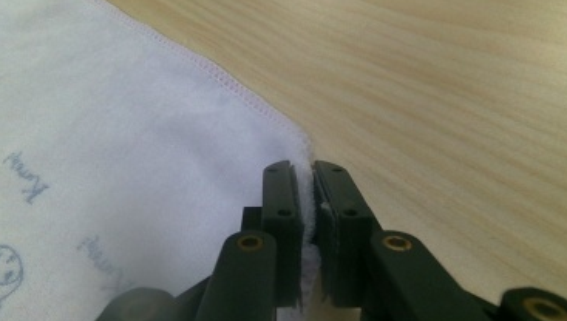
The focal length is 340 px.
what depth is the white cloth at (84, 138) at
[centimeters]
13.8 cm
